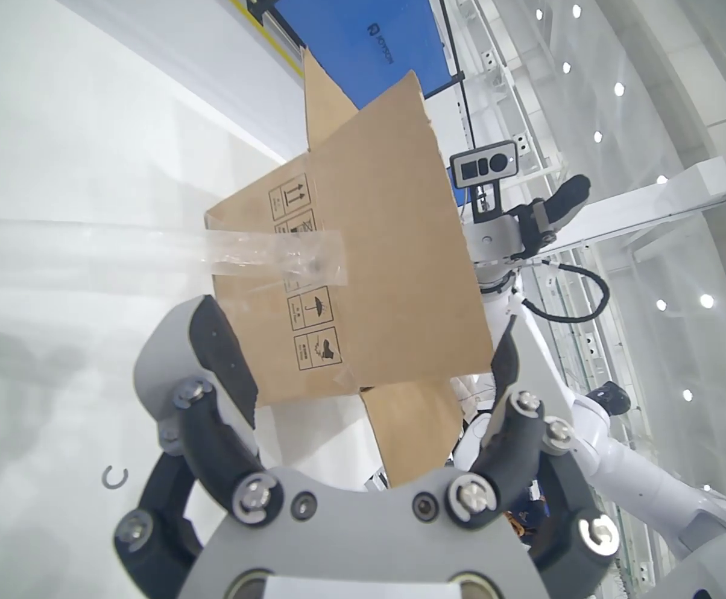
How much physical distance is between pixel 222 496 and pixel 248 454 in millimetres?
11

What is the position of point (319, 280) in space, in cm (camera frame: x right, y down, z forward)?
(-3.8, -1.8, 26.1)

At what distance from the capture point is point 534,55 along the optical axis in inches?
217.24

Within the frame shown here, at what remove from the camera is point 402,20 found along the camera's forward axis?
6.679 feet

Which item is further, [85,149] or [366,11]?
[366,11]

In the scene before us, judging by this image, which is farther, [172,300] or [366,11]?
[366,11]

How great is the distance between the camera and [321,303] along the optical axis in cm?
26.4

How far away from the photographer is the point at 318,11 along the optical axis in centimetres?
189.8

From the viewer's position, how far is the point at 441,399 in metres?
0.418

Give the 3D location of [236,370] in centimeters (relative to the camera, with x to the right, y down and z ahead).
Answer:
(-4.4, 2.5, 9.9)

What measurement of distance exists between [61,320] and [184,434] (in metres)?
0.232

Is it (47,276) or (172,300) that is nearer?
(47,276)

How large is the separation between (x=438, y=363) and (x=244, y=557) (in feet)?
0.599

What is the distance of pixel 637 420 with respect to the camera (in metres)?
5.297

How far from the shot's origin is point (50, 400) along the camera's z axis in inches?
7.53

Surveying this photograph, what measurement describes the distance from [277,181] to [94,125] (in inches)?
7.01

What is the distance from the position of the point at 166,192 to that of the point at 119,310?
0.144m

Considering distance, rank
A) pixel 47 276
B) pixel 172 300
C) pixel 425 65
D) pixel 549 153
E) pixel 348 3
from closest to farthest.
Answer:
1. pixel 47 276
2. pixel 172 300
3. pixel 348 3
4. pixel 425 65
5. pixel 549 153

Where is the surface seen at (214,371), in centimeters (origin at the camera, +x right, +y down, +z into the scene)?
(-4.5, 2.2, 8.5)

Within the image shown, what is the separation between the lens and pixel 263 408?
0.351 metres

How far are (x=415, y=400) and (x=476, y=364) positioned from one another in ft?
0.496

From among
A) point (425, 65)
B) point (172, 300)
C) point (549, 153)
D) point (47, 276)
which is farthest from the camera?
point (549, 153)

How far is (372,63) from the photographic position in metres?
2.354
